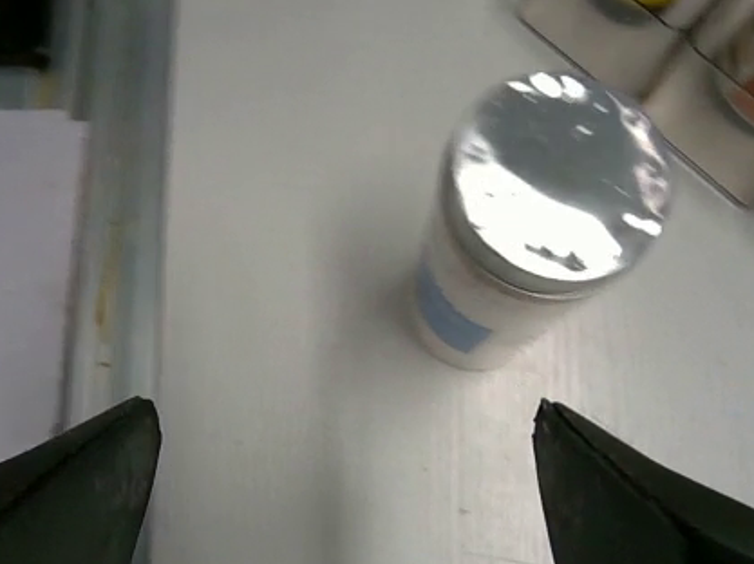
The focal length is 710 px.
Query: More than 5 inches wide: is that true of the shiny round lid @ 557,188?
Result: No
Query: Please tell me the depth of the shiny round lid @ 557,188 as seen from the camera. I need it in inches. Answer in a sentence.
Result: I'd say 6.9 inches.
